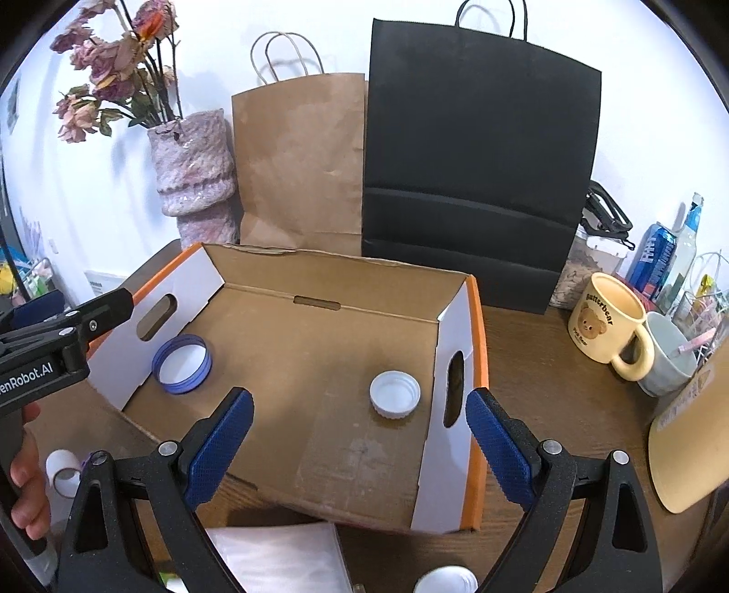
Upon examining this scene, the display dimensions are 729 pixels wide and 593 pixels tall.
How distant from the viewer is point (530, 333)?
289mm

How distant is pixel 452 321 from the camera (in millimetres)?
257

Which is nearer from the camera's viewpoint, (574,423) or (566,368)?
(574,423)

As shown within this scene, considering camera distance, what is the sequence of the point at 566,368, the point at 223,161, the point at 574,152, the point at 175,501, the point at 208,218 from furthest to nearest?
the point at 208,218
the point at 223,161
the point at 566,368
the point at 574,152
the point at 175,501

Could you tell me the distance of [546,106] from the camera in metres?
0.17

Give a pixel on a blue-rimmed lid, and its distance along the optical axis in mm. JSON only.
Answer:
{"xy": [182, 363], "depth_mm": 243}

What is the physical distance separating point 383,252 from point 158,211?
0.53m

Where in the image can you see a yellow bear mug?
[608,326]

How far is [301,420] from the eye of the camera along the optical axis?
211mm

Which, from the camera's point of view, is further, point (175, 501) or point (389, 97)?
point (389, 97)

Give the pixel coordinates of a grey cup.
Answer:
(667, 353)

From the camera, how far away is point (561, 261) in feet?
0.88

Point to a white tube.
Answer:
(62,467)

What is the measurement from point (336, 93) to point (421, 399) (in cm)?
34.3

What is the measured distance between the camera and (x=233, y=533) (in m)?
0.11

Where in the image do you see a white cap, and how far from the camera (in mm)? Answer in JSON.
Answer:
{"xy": [395, 393], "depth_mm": 216}

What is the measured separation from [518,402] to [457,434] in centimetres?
10.8

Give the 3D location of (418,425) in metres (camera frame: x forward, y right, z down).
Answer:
(0.208, 0.047, 0.093)

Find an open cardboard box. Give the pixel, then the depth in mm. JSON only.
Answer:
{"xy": [346, 269], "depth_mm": 285}

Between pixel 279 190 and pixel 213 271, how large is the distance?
138 mm

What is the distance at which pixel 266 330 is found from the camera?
28.8 cm

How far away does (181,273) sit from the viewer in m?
0.28

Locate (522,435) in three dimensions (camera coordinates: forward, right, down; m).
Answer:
(0.072, 0.051, 0.040)
